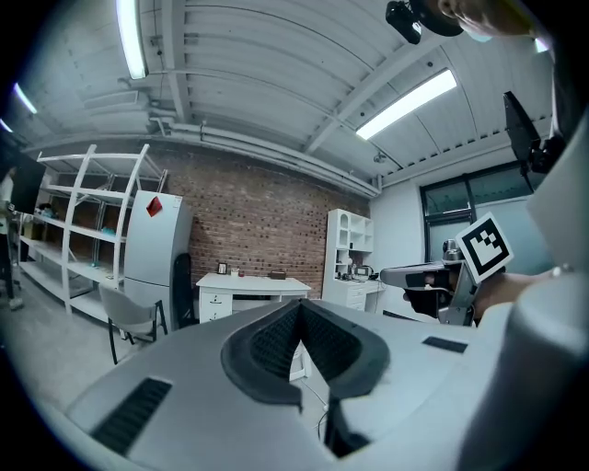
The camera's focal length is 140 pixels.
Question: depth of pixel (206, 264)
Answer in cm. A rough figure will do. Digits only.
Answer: 158

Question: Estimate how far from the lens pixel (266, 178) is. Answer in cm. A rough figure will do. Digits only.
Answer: 201

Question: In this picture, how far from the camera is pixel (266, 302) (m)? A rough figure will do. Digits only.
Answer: 1.73

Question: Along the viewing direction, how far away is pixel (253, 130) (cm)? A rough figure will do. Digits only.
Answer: 175

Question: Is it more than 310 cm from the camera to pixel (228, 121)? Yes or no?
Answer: no

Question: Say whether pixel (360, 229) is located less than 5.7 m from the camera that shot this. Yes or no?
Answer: yes

